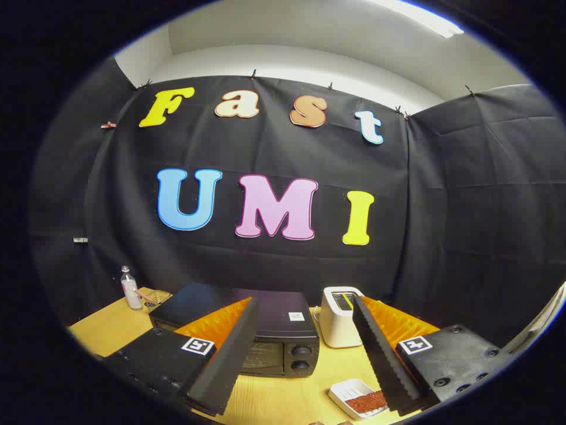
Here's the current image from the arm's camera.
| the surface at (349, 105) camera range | 95.5 centimeters |
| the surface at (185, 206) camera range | 79.6 centimeters |
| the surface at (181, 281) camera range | 76.3 centimeters |
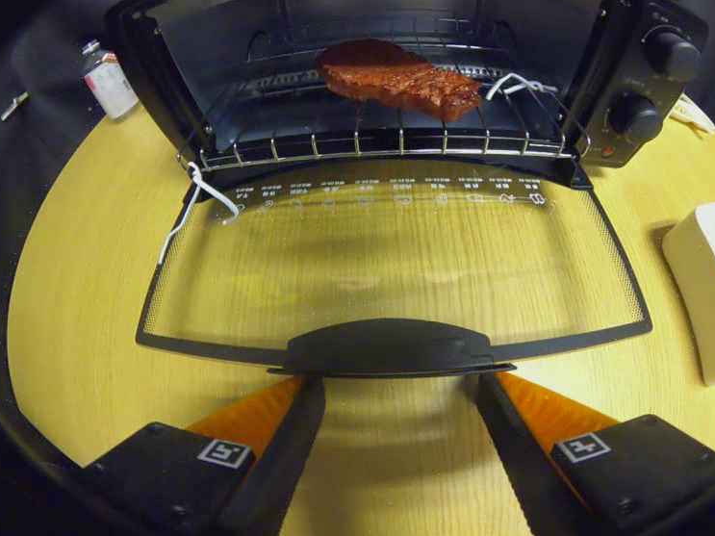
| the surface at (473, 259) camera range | 18.0 centimeters |
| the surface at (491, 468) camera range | 12.9 centimeters |
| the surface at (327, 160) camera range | 18.4 centimeters |
